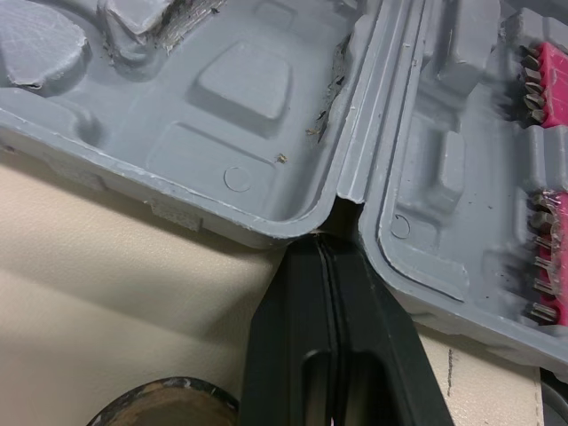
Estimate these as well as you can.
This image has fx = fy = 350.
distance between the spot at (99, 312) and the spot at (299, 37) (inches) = 4.1
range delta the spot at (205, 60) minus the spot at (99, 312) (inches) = 1.0
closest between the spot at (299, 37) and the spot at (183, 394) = spot at (183, 394)
